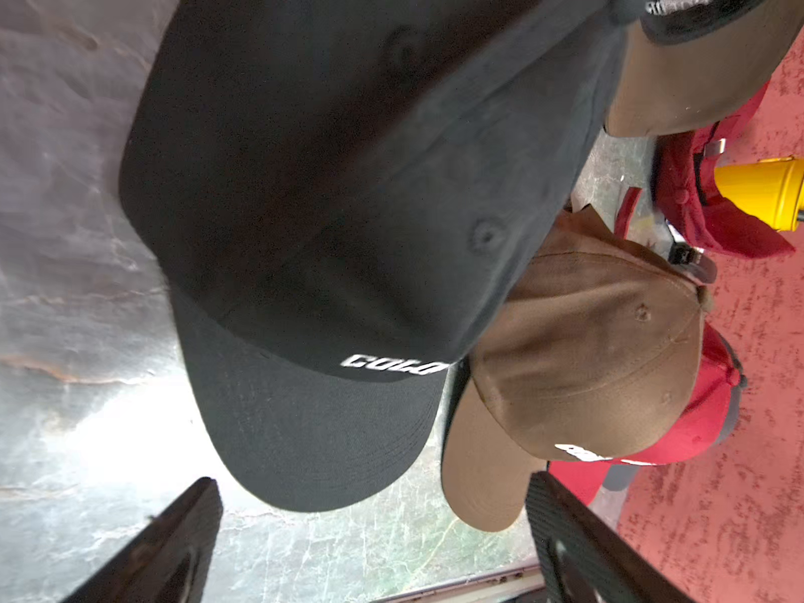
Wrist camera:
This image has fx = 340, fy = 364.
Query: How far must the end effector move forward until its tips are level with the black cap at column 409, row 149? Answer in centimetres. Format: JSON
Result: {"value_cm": 2.6}
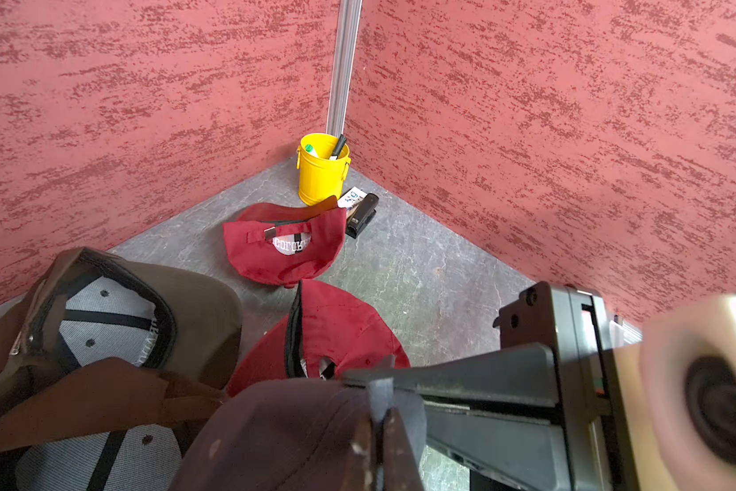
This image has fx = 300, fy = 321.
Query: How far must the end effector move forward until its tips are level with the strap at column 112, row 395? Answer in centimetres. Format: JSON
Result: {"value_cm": 10.3}
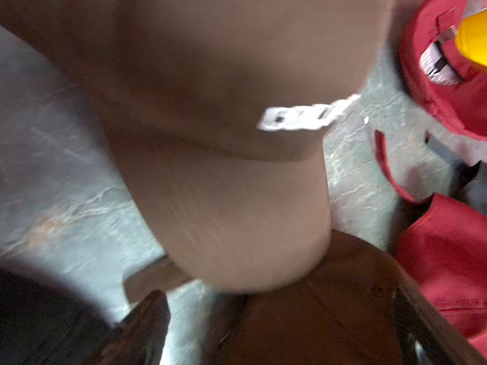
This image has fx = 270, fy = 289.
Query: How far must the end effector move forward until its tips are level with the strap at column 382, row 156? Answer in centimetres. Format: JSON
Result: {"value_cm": 20.5}
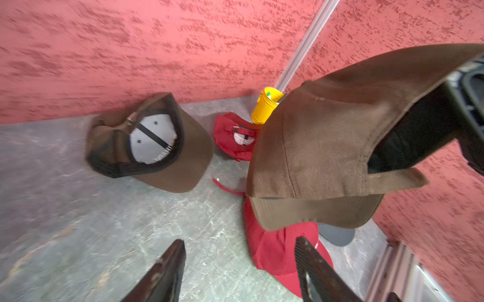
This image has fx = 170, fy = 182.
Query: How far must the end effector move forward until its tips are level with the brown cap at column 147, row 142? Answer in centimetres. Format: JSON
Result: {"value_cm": 33.3}
